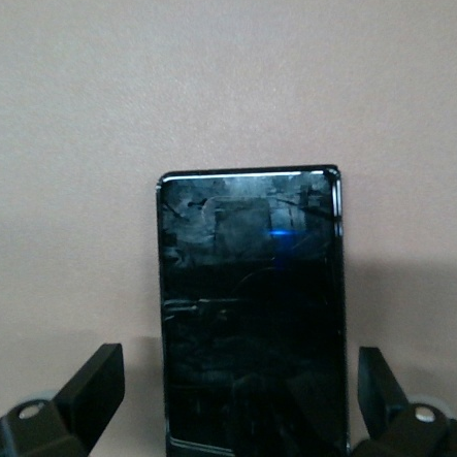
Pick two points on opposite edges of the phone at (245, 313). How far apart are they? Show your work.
Real size: about 6.7 cm
Edge pixels: (162, 316), (344, 310)
Size in pixels = sqrt((344 - 162)^2 + (316 - 310)^2) = 182 px
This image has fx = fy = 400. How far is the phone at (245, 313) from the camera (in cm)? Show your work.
Distance from the camera = focal length * real size / size in pixels = 400 * 6.7 / 182 = 14.7 cm
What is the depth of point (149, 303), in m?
0.167
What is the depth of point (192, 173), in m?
0.148
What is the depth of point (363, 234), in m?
0.164
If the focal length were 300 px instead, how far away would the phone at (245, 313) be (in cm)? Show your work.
Distance from the camera = focal length * real size / size in pixels = 300 * 6.7 / 182 = 11.0 cm
